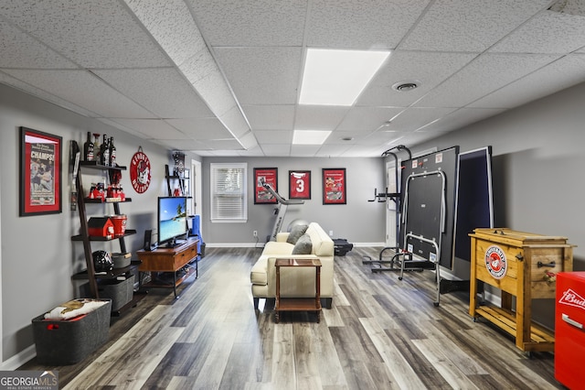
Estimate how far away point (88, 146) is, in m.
2.832
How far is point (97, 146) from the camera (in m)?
3.055
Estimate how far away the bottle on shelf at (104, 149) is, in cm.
300.7
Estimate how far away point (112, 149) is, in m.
3.096
